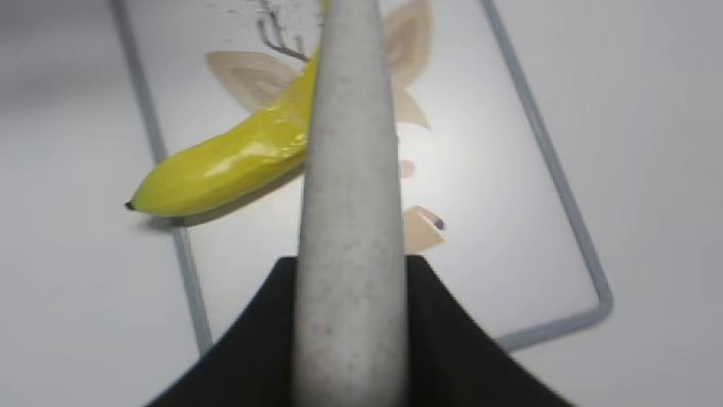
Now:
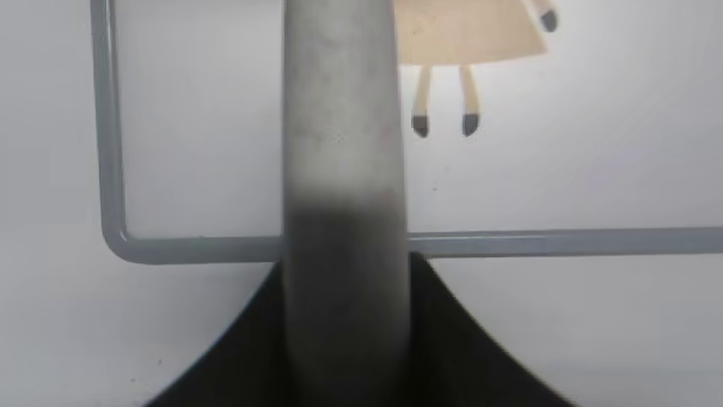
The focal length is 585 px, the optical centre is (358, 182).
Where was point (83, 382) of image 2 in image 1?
out of view
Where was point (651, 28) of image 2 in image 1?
[493, 217]
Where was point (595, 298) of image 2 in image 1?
hidden
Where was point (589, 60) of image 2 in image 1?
[467, 240]
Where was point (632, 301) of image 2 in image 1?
[535, 371]
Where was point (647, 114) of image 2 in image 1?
[506, 262]
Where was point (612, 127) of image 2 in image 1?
[490, 273]
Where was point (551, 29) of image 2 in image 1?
[442, 229]
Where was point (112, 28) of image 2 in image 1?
[195, 283]
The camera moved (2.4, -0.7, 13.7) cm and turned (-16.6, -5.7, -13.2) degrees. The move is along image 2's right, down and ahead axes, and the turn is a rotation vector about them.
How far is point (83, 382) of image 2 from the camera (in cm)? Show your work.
Match in image 1: out of view, so can't triangulate
Depth by eye ≈ 21.3 cm
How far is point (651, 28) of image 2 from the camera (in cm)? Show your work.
Match in image 1: (493, 217)
Lens distortion: small
With the camera's turn undone = (493, 217) rotated by (16.6, 5.7, 13.2) degrees = (567, 84)
Disparity in x = 567 - 651 = -84 px
Pixels from centre = 567 - 358 = 209 px
Depth = (focal length * move right - pixels from centre * move ahead) / disparity = (585 * 2.4 - 209 * 13.7) / (-84) = (1404 - 2863.3) / (-84) = -1459.3 / (-84) = 17.4 cm
